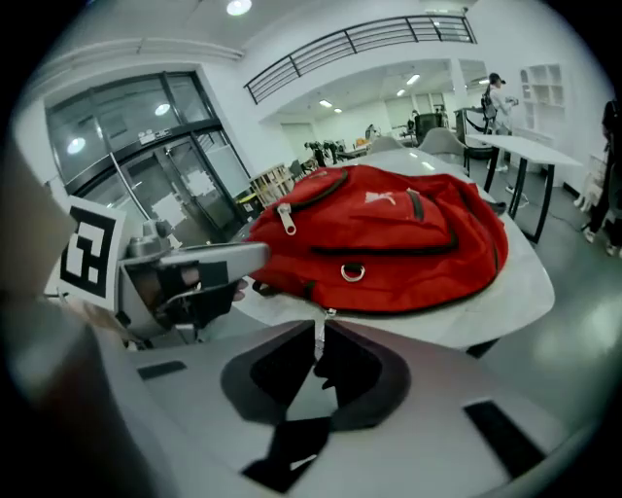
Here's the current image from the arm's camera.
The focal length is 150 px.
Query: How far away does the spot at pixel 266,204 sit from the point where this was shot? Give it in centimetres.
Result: Measured from the camera, the spot at pixel 266,204 is 281.1 centimeters away.
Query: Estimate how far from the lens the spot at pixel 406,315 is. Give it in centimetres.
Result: Measured from the camera, the spot at pixel 406,315 is 15.2 centimeters away.
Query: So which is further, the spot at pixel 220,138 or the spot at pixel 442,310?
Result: As for the spot at pixel 220,138 and the spot at pixel 442,310, the farther away is the spot at pixel 220,138.
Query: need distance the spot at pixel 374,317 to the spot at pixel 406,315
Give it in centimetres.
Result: A straight line from the spot at pixel 374,317 to the spot at pixel 406,315 would be 4.0 centimeters long.
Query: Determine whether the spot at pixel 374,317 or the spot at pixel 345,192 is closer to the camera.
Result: In the comparison between the spot at pixel 374,317 and the spot at pixel 345,192, the closer to the camera is the spot at pixel 374,317.
